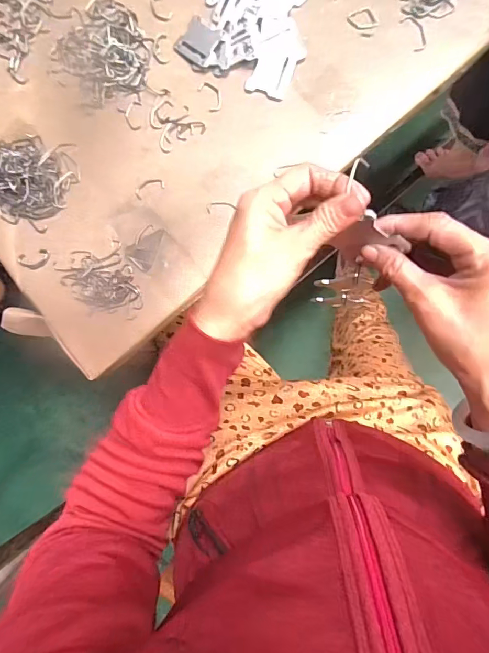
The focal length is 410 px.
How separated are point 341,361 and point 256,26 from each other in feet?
1.556

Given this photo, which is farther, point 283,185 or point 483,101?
point 483,101

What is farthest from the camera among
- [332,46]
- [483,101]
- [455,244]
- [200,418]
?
[483,101]

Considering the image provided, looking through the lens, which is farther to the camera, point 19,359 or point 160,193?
point 19,359

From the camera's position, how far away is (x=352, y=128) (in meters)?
0.433

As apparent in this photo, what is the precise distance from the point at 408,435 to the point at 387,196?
800 mm

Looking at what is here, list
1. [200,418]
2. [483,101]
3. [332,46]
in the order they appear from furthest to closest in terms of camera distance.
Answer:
[483,101]
[332,46]
[200,418]

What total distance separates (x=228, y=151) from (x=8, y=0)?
1.120 ft

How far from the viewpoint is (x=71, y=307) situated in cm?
45.0

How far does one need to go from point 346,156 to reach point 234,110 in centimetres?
13.3

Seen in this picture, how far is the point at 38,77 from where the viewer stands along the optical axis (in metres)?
0.472

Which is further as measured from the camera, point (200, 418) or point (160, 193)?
point (160, 193)

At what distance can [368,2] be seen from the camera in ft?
1.427

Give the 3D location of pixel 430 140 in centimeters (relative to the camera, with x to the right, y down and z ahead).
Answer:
(48.6, -48.6, 107.2)

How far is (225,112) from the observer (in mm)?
446

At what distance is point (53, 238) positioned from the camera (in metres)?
0.458

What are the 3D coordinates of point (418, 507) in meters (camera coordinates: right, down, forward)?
(0.142, 0.147, 0.349)

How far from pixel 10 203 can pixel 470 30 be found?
529mm

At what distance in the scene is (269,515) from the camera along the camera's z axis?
35.0cm

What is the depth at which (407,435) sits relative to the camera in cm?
47.5

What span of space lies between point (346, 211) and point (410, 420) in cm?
33.5

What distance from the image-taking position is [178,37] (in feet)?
1.494

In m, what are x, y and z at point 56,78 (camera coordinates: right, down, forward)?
(-0.221, -0.292, 0.469)
